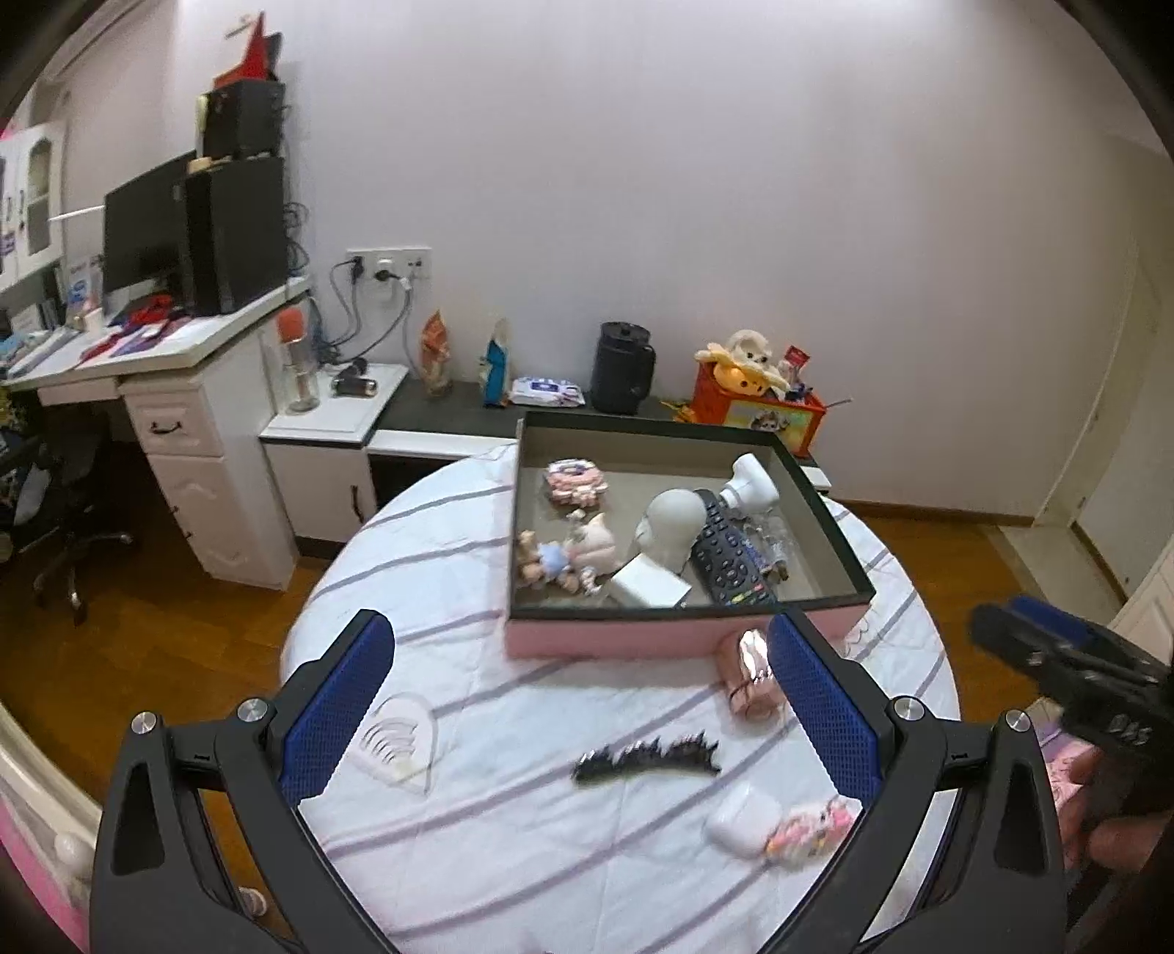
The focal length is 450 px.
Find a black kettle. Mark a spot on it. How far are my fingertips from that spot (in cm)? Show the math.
Where the fingertips would meet: at (574, 600), depth ≈ 13.1 cm
Black kettle: at (622, 368), depth ≈ 112.3 cm
Ahead = object depth - fingertip depth = 112.3 - 13.1 = 99.2 cm
Right of the fingertips ≈ 11.9 cm
Down from the fingertips ≈ -32.5 cm
Total distance = √(ahead² + right² + down²) = √(99.2² + 11.9² + (-32.5)²) = 105.1 cm
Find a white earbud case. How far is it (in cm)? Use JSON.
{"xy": [742, 819], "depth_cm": 19.8}
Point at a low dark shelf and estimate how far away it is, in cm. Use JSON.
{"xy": [456, 404], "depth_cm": 116.2}
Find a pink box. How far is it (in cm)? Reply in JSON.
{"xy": [624, 641], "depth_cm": 28.9}
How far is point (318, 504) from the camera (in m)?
1.063
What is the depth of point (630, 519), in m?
0.418
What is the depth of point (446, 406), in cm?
114.9
